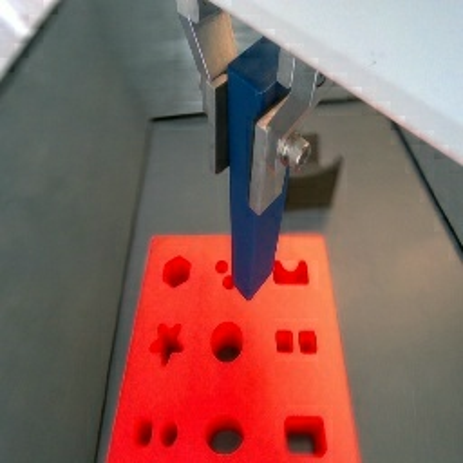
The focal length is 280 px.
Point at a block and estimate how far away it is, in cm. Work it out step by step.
Location: (212, 373)
Opposite edges: (131, 349), (340, 349)
Span in the image = 340 - 131 = 209 px
True span ≈ 22.7 cm
Distance from the camera = focal length · true span / span in the image = 280 · 22.7 / 209 = 30.4 cm
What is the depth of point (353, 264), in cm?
40.7
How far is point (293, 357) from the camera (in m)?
0.297
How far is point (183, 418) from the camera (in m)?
0.274
